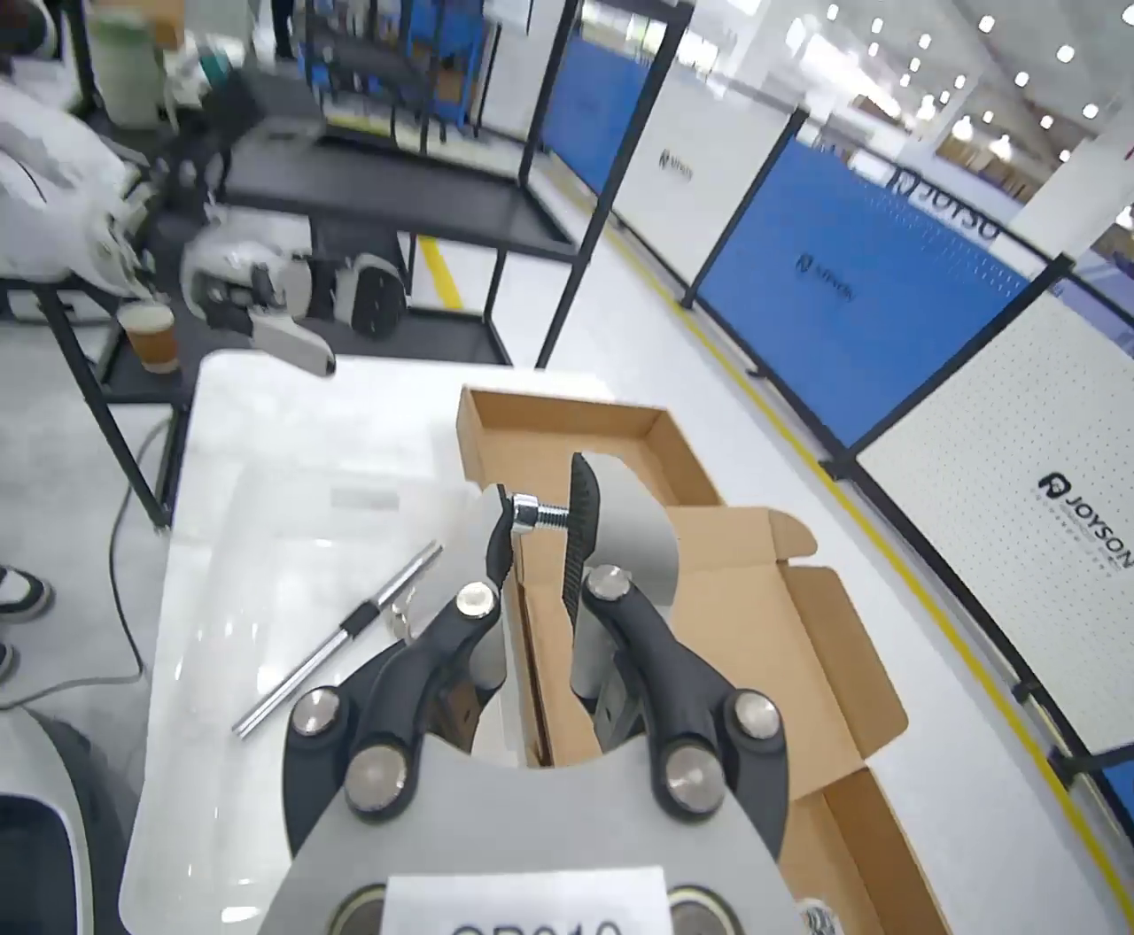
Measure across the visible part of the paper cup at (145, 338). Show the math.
True size ≈ 6.2 cm
Endpoints: (129, 340), (174, 336)
Size in pixels = √((174 - 129)² + (340 - 336)²) = 45 px
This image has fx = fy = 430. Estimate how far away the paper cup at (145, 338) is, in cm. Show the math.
Distance = focal length × true size / size in pixels = 430 × 6.2 / 45 = 59.2 cm
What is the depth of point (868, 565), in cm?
158.5
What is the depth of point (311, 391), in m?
0.516
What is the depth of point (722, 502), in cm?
56.5
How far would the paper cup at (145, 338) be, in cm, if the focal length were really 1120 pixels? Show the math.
Distance = focal length × true size / size in pixels = 1120 × 6.2 / 45 = 154.3 cm
